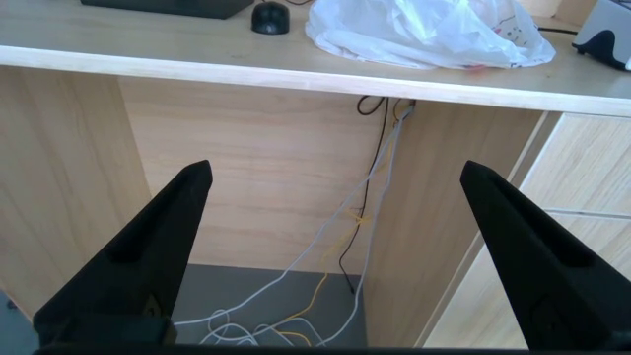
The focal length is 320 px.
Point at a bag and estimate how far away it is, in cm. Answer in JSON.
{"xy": [424, 29], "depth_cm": 28.4}
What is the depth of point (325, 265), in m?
1.176
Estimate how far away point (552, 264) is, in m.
0.079
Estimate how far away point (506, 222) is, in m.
0.100
